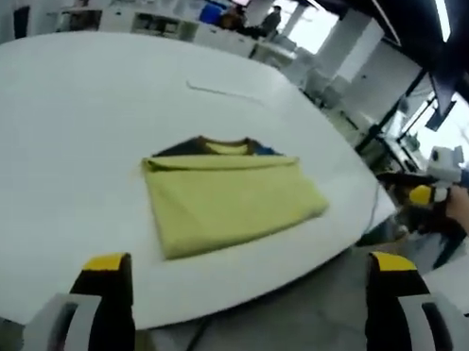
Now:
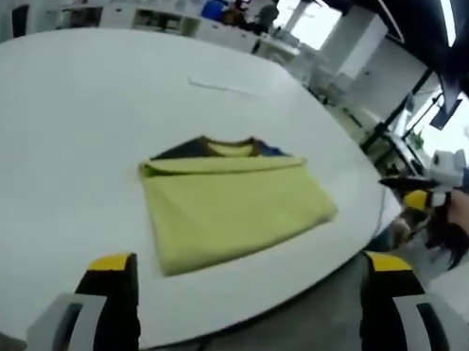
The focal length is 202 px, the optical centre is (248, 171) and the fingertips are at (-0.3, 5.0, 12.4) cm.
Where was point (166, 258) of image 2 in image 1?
[167, 244]
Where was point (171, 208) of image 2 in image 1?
[171, 200]
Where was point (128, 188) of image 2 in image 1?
[129, 183]
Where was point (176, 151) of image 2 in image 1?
[176, 149]
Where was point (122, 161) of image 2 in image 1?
[126, 158]
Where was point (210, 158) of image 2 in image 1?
[208, 156]
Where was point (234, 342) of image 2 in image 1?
[232, 324]
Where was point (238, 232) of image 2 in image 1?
[234, 222]
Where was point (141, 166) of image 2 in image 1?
[144, 161]
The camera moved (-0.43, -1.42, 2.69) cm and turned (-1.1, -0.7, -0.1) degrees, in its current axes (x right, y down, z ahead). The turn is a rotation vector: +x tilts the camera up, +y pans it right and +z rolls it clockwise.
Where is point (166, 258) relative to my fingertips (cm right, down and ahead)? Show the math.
In image 1: (167, 244)
Lens distortion: too large to triangulate
Depth by eye: about 20.2 cm
Right of the camera: about -9.3 cm
Down from the camera: about 9.9 cm
Offset = (right, down, depth) - fingertips = (-9.3, 9.9, 20.2) - (-0.3, 5.0, 12.4) = (-9.0, 4.9, 7.8) cm
Between the fingers? no
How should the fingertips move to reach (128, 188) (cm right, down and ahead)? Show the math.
In image 1: (129, 183)
Lens distortion: too large to triangulate
Depth by eye: about 25.2 cm
Right of the camera: about -17.3 cm
Down from the camera: about 2.4 cm
Offset = (right, down, depth) - fingertips = (-17.3, 2.4, 25.2) - (-0.3, 5.0, 12.4) = (-17.0, -2.6, 12.8) cm
Between the fingers? no
